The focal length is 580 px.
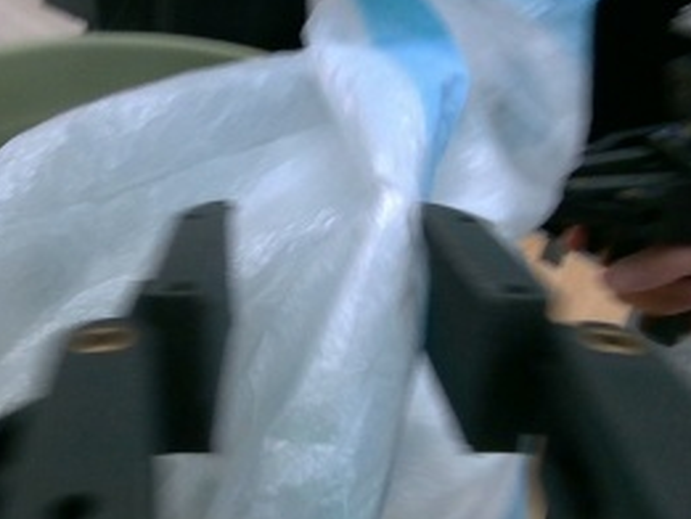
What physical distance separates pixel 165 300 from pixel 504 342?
47 millimetres

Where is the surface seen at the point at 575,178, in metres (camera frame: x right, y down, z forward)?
(0.104, -0.037, 0.274)

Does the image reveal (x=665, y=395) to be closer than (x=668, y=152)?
Yes

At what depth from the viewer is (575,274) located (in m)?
0.526

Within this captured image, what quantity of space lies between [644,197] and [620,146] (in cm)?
5.0

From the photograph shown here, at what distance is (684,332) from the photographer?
1.022 ft

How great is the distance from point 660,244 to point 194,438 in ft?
0.826

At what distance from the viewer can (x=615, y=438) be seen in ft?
0.199

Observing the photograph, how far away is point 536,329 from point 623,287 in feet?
0.738

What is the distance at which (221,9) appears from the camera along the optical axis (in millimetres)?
1609

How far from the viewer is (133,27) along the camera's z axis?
1.768 m

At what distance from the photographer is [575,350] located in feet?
0.245

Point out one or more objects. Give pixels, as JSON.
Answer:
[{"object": "bag", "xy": [326, 146]}]

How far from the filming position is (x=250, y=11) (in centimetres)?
158.4

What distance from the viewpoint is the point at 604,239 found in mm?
284

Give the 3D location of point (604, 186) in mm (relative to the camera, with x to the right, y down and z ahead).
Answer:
(112, -32, 261)
